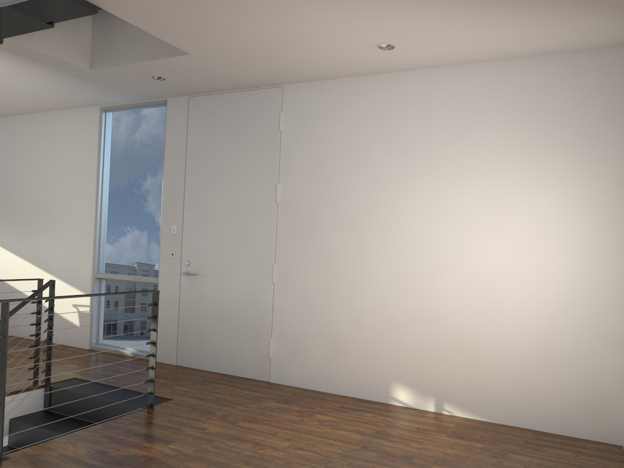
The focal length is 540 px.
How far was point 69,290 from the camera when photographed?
197 inches

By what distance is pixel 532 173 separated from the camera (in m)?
3.19

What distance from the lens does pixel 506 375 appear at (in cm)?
323

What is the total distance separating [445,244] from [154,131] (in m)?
2.71

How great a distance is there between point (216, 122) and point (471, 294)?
2.35 metres

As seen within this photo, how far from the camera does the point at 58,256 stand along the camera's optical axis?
507cm

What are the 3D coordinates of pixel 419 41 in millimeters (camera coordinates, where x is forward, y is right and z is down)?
(3064, 610, -1171)

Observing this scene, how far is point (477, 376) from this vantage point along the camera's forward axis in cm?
331

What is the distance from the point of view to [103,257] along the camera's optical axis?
490 cm

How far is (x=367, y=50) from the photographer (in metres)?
3.23

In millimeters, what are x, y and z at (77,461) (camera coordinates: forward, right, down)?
(2410, -1048, 952)

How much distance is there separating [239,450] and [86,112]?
3634 mm

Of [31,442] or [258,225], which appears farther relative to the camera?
[258,225]

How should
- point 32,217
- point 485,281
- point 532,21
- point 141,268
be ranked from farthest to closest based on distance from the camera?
point 32,217
point 141,268
point 485,281
point 532,21

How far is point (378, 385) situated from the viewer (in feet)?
11.8

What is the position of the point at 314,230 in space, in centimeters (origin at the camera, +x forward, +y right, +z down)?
(385, 2, -12)

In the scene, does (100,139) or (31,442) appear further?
(100,139)

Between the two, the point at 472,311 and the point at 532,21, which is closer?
the point at 532,21

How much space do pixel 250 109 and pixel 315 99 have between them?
554mm

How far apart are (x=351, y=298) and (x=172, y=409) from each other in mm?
1355

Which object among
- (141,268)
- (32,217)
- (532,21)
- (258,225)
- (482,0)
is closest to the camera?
(482,0)

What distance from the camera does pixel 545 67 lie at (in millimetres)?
3171

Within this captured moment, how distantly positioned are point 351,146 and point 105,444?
2363mm
